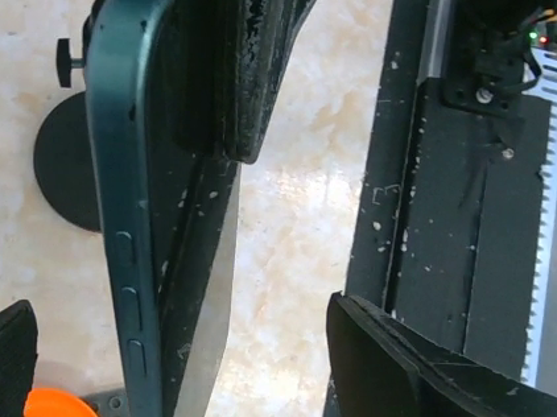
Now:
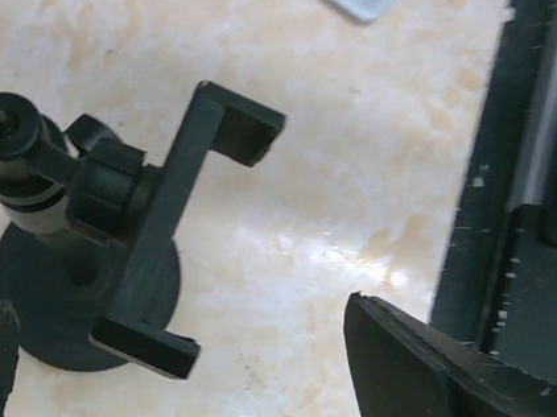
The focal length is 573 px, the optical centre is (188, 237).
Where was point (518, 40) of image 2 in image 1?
out of view
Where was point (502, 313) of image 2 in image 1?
[417, 158]
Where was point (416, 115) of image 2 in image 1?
[344, 15]
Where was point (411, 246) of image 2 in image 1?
[348, 116]
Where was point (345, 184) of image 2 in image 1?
[295, 73]
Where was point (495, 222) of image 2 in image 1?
[408, 95]
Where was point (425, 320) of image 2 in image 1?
[363, 169]
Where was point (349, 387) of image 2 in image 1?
[312, 223]
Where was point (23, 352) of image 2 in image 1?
[65, 224]
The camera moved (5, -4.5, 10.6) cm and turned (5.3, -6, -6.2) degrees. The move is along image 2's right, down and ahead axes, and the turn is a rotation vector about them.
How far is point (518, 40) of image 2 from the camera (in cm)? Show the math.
Match in image 1: out of view, so can't triangulate
Depth ≈ 39.7 cm
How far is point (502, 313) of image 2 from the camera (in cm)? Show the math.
Match in image 1: (417, 158)
Lens distortion: small
Corrected for the turn = (417, 158) rotated by (-5.3, 6, 6.2) degrees = (493, 238)
Shift in y = 238 - 313 = -75 px
Pixels from centre = 238 - 237 = 1 px
Depth = (focal length × move down - pixels from centre × move ahead) / shift = (573 × (-4.5) - 1 × 10.6) / (-75) = (-2578.5 - 10.6) / (-75) = -2589.1 / (-75) = 34.5 cm
